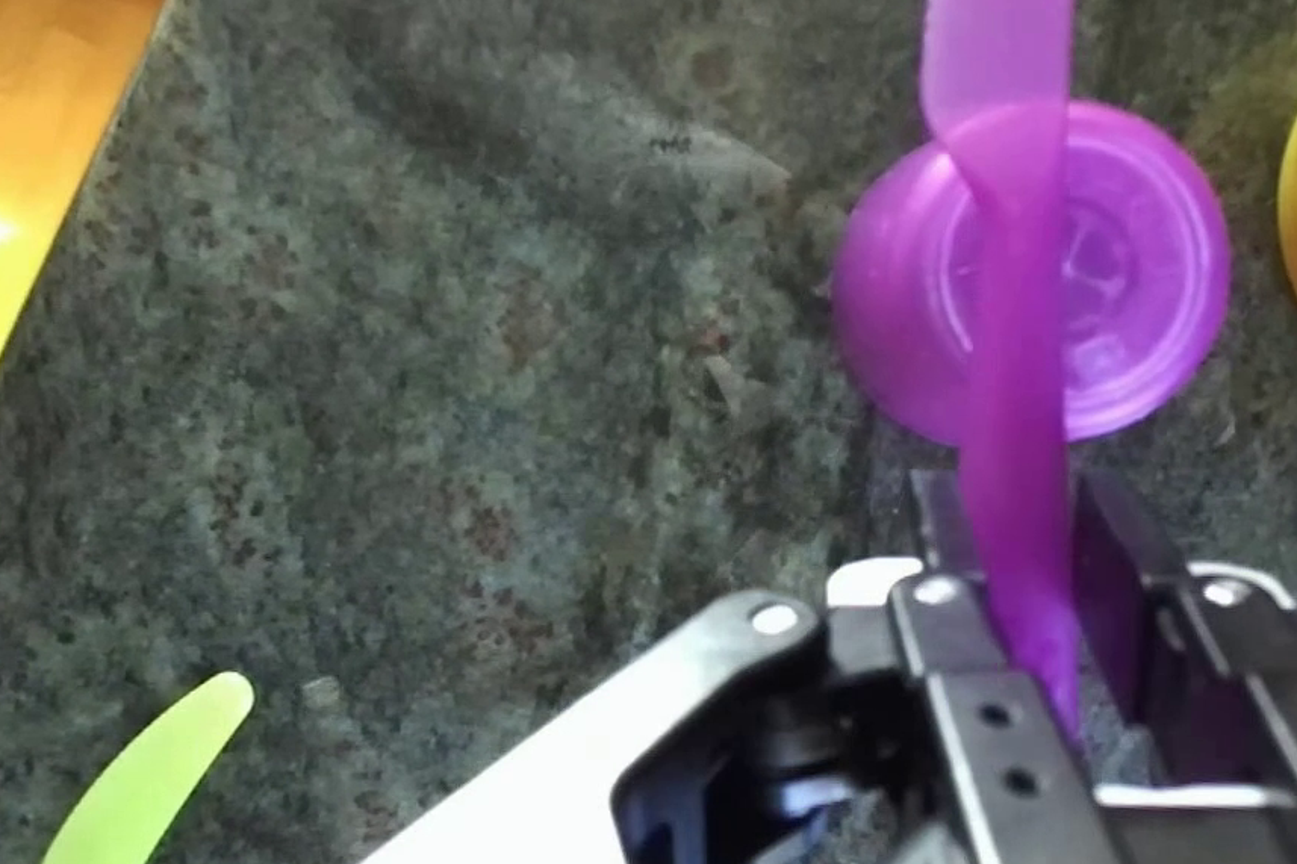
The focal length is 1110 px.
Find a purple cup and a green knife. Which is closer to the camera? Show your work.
Purple cup: at (1143, 261), depth ~ 18.4 cm
Green knife: at (114, 828), depth ~ 27.8 cm
Comparison: 18.4 < 27.8
Answer: purple cup
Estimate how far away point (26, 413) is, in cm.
27.1
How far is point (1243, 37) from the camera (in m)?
0.263
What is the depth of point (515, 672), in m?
0.275
